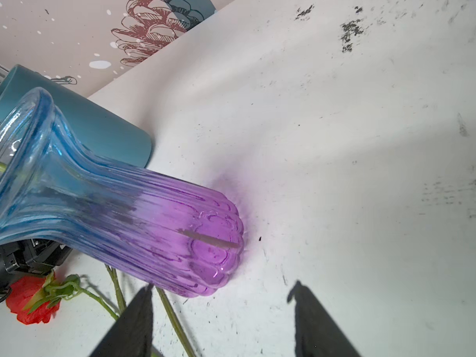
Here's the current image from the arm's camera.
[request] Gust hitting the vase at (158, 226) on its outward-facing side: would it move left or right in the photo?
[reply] Right
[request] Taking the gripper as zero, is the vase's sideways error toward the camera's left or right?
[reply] Left
